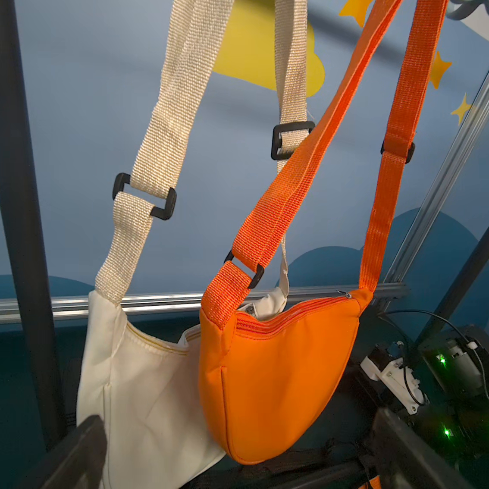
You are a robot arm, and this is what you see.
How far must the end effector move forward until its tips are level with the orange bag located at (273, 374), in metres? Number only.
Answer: 0.089
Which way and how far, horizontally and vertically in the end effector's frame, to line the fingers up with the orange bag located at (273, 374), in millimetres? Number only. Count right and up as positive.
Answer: 25, -85
